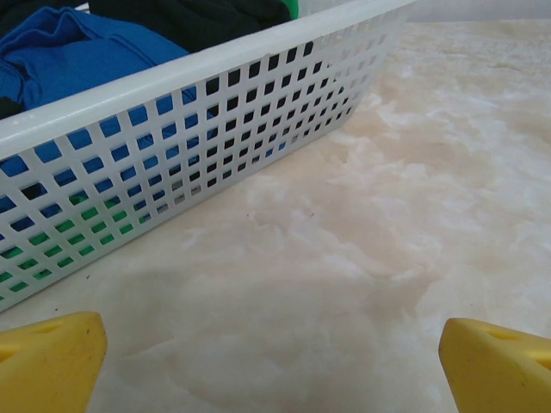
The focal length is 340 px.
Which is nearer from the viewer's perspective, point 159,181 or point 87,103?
point 87,103

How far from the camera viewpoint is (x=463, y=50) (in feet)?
1.140

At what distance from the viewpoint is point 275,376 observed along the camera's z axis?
0.146m

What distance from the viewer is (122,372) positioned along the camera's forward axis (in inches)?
5.85

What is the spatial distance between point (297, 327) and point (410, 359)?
52 millimetres

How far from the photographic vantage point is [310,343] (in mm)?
156

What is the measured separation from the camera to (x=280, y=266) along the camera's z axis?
0.601 feet

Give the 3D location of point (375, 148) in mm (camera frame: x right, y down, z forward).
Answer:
(77, -44, 247)

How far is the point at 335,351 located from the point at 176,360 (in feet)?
0.235

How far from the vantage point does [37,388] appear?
6.9cm

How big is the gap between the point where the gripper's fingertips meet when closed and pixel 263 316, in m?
0.073

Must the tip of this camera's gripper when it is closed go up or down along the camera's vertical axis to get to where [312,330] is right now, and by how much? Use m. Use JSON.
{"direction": "down", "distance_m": 0.023}

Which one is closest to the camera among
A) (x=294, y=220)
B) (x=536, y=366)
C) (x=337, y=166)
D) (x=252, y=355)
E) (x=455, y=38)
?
(x=536, y=366)

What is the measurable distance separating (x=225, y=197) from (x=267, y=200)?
27 mm

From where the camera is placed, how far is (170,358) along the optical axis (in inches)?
6.00

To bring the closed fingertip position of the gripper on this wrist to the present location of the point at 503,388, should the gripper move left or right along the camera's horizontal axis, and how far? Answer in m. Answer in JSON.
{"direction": "right", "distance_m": 0.048}

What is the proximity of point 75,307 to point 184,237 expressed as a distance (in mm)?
65

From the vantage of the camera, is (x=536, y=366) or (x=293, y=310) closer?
(x=536, y=366)

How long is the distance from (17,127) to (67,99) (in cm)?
1.6

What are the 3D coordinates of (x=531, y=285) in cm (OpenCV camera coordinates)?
(13.5, 3.9, 17.2)

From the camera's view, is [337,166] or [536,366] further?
[337,166]

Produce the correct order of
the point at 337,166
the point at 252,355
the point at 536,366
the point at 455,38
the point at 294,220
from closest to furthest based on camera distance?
the point at 536,366 → the point at 252,355 → the point at 294,220 → the point at 337,166 → the point at 455,38

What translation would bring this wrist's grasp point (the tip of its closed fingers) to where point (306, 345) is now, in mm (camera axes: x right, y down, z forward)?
(16, 28, 61)

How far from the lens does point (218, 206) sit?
0.213 m

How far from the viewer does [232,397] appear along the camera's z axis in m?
0.141

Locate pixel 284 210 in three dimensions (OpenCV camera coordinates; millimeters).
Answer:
(9, 1, 209)

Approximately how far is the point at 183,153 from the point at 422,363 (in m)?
0.145
